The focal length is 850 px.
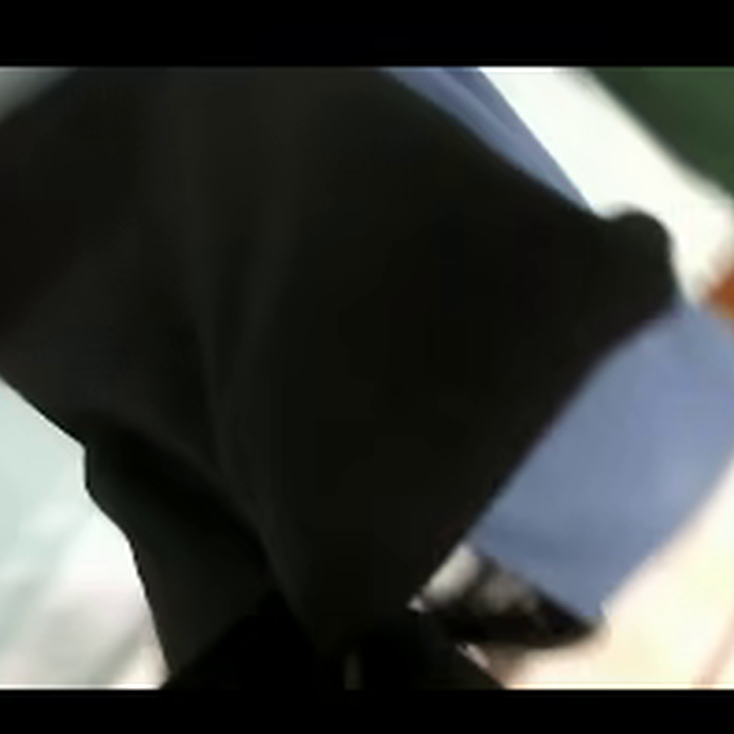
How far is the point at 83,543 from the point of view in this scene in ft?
1.435

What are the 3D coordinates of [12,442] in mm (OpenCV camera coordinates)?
(-178, 38, 416)

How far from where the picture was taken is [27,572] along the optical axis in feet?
1.426

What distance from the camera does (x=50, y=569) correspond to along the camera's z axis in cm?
43.7

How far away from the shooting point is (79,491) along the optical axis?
16.91 inches

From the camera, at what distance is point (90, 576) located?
0.442 m

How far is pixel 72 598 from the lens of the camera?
44.3 centimetres

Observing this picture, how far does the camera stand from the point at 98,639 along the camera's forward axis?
45.1 cm

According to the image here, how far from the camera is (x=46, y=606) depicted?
0.441 metres

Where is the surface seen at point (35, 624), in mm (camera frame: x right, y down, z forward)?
(-179, 139, 442)

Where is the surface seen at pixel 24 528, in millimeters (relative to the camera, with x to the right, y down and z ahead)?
(-178, 84, 428)

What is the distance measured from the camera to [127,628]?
1.488 feet
